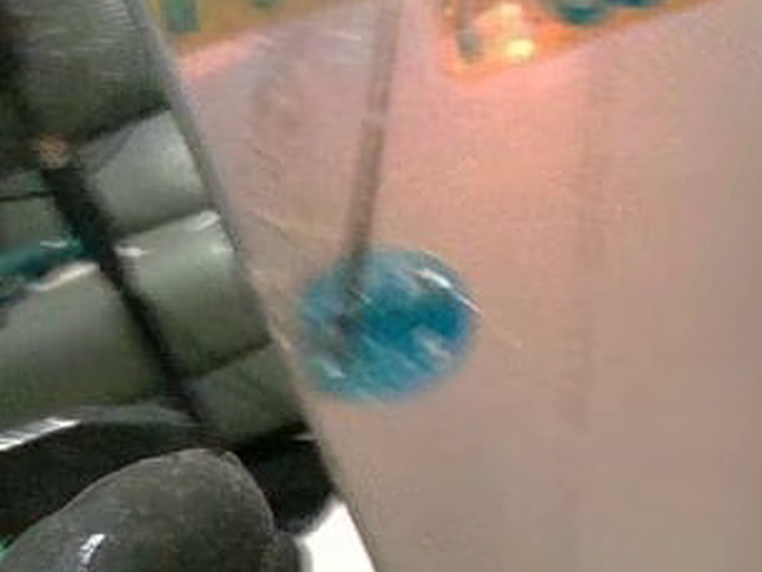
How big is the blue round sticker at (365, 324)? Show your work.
Actual span ≈ 7.5 cm
Opposite edges: (302, 324), (474, 324)
Span in the image = 474 - 302 = 172 px
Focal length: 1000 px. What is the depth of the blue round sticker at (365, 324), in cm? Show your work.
Depth = focal length * actual span / span in the image = 1000 * 7.5 / 172 = 43.6 cm
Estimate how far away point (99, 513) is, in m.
0.08
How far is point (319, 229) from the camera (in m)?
0.41
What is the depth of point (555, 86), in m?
0.40
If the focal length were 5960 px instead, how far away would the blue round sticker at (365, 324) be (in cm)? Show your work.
Depth = focal length * actual span / span in the image = 5960 * 7.5 / 172 = 259.9 cm
